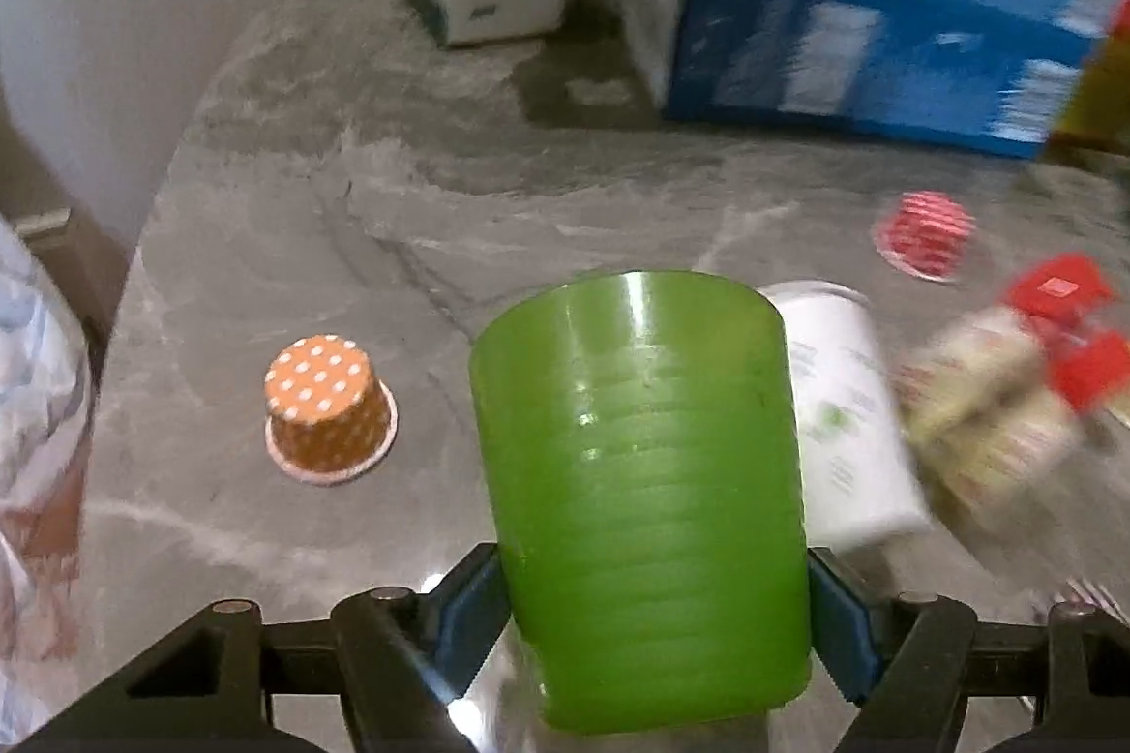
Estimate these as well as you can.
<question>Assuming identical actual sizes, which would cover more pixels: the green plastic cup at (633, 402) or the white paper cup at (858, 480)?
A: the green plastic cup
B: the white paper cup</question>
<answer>A</answer>
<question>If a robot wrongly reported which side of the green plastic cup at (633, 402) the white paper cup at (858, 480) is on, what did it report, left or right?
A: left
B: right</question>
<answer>A</answer>
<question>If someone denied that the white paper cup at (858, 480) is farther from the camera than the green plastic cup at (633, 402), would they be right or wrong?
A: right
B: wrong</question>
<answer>B</answer>
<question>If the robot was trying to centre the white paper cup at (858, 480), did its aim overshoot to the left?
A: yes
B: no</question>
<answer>A</answer>
